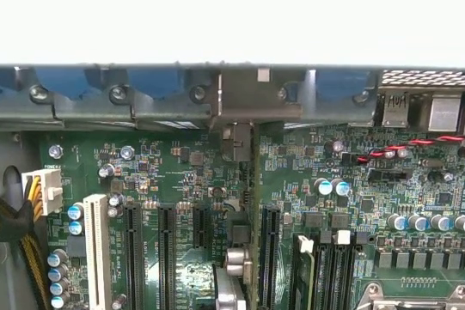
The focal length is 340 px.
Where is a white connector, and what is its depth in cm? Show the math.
Position in the image: (50, 177)
Endpoints: (40, 169), (44, 214)
Size in pixels = √((44 - 40)² + (214 - 169)²) = 45 px
Actual size ≈ 2.4 cm
Depth = focal length · actual size / size in pixels = 340 · 2.4 / 45 = 18.1 cm
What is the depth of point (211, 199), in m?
0.202
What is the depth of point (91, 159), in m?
0.198
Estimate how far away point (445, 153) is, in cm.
19.6
